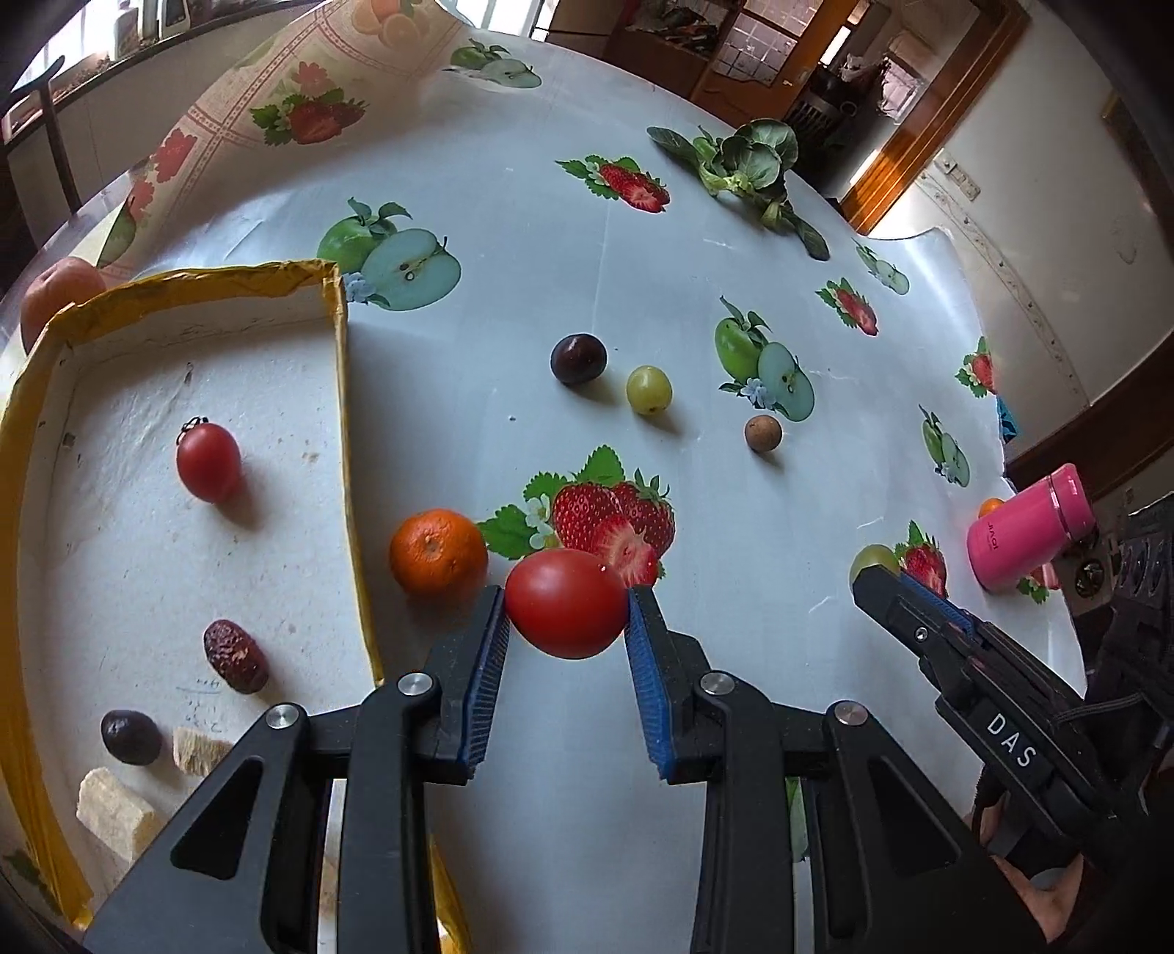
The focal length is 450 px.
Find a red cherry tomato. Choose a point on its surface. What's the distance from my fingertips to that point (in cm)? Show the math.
Where the fingertips would meet: at (563, 599), depth ≈ 13.1 cm
Red cherry tomato: at (564, 597), depth ≈ 10.5 cm
Ahead = object depth - fingertip depth = 10.5 - 13.1 = -2.6 cm
Right of the fingertips ≈ 0.0 cm
Down from the fingertips ≈ -0.7 cm
Straight-line distance = √(ahead² + right² + down²) = √((-2.6)² + 0.0² + (-0.7)²) = 2.7 cm
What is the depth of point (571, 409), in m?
0.225
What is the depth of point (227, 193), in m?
0.201
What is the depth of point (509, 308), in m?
0.237
